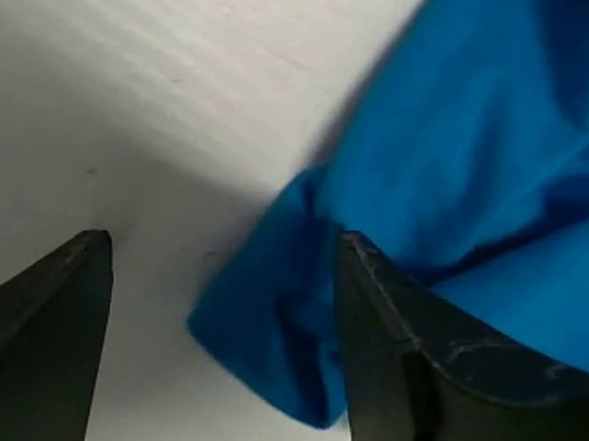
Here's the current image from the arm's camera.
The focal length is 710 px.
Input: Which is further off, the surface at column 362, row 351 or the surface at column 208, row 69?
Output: The surface at column 208, row 69
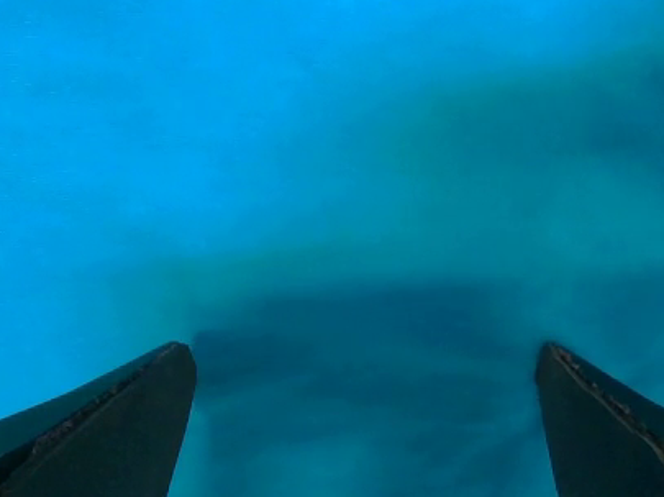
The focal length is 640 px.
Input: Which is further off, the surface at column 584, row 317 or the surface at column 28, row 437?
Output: The surface at column 584, row 317
